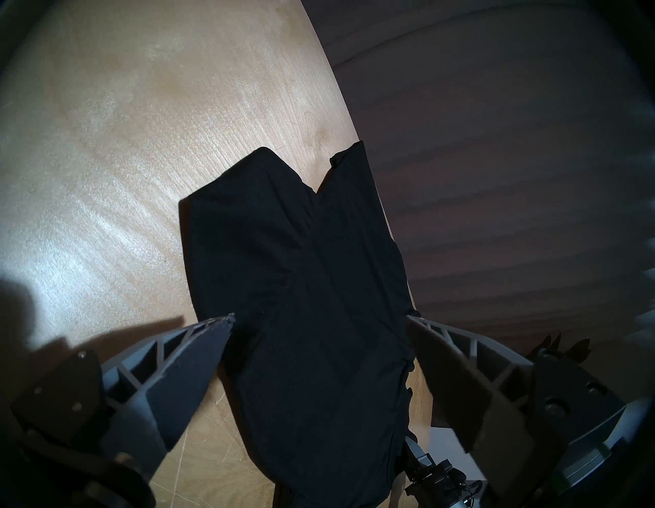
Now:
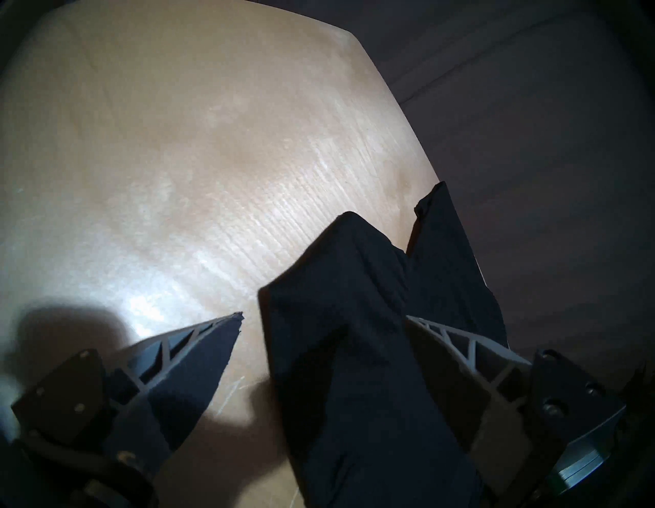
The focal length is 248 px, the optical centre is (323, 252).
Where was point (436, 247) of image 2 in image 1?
[346, 194]
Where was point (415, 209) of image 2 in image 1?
[330, 159]
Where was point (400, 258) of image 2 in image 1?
[308, 193]
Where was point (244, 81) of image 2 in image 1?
[184, 25]
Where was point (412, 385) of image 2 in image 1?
[313, 296]
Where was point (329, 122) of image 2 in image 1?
[256, 68]
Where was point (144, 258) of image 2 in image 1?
[92, 157]
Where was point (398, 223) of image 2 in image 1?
[312, 168]
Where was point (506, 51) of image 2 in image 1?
[446, 31]
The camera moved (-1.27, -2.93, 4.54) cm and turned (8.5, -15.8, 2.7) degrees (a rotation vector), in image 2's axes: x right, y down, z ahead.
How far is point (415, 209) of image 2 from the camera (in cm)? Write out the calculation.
In image 1: (330, 159)
Lens distortion: small
Without the rotation = (330, 159) rotated by (-8.5, 15.8, -2.7) degrees = (395, 194)
Disparity in x = 395 − 415 = -20 px
Pixels from centre = 395 − 323 = 72 px
Depth = (focal length × move right − pixels from centre × move ahead) ÷ disparity = (248 × (-1.27) − 72 × 4.54) ÷ (-20) = (-314.96 − 326.88) ÷ (-20) = -641.84 ÷ (-20) = 32.1 cm
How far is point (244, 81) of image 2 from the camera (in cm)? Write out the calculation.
In image 1: (184, 25)
Lens distortion: too large to triangulate
Depth by eye ≈ 16.9 cm
